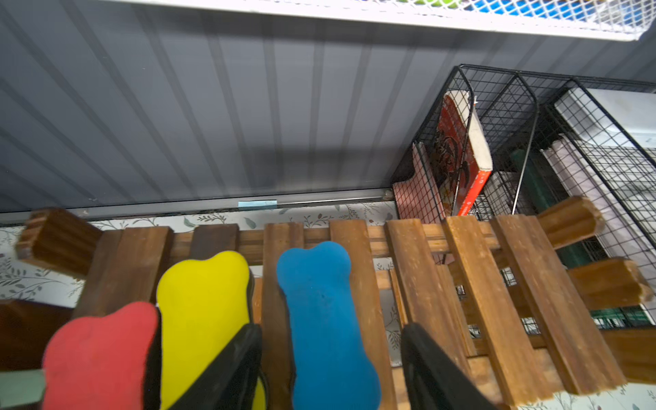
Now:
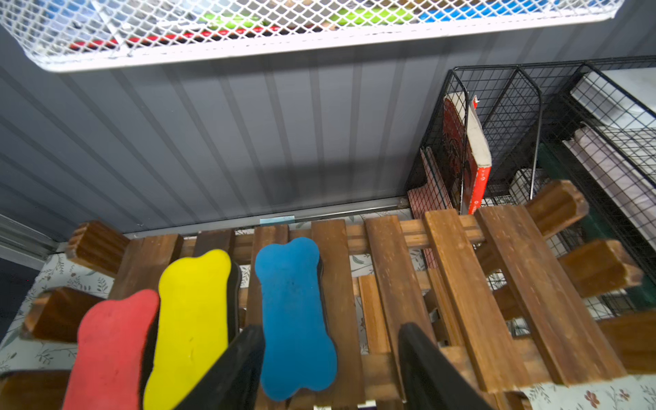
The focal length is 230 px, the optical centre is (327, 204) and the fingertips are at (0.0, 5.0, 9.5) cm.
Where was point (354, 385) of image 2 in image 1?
[390, 405]
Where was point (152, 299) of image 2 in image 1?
[149, 314]
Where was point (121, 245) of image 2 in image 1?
[91, 239]
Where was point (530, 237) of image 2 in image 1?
[543, 249]
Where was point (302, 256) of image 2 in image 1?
[331, 263]
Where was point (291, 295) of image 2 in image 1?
[322, 310]
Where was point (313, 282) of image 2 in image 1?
[346, 294]
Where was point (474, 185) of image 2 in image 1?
[470, 187]
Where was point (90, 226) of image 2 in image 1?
[51, 215]
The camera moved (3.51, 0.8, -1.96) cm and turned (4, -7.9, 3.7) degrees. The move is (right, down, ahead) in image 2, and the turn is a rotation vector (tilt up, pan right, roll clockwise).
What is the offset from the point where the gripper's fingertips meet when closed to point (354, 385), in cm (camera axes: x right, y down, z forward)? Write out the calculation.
Match in image 1: (390, 405)
Lens distortion: small
With the camera's turn undone = (390, 405) rotated by (-4, 7.9, -3.7) degrees = (447, 442)
Disparity in x = 447 − 354 = 93 px
Pixels from centre = 447 − 327 = 120 px
Depth = (focal length × move right − pixels from centre × move ahead) / disparity = (230 × 3.51 − 120 × (-1.96)) / 93 = (807.3 − (-235.2)) / 93 = 1042.5 / 93 = 11.2 cm
Right of the camera ≈ 1.3 cm
Down from the camera ≈ 8.3 cm
From the fingertips = (right, down, depth) − fingertips = (1.3, 8.3, 11.2) − (0.0, 5.0, 9.5) = (1.3, 3.3, 1.7) cm
If I closed now, would that point be between the fingertips? no
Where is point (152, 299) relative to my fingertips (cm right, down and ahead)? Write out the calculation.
Match in image 1: (149, 314)
Lens distortion: small
With the camera's turn undone = (149, 314) rotated by (-4, 7.9, -3.7) degrees = (197, 333)
Disparity in x = 197 − 152 = 45 px
Pixels from centre = 197 − 327 = -130 px
Depth = (focal length × move right − pixels from centre × move ahead) / disparity = (230 × 3.51 − (-130) × (-1.96)) / 45 = (807.3 − 254.8) / 45 = 552.5 / 45 = 12.3 cm
Right of the camera ≈ -9.4 cm
Down from the camera ≈ 4.8 cm
From the fingertips = (right, down, depth) − fingertips = (-9.4, 4.8, 12.3) − (0.0, 5.0, 9.5) = (-9.4, -0.2, 2.8) cm
If I closed now, would that point be between the fingertips? no
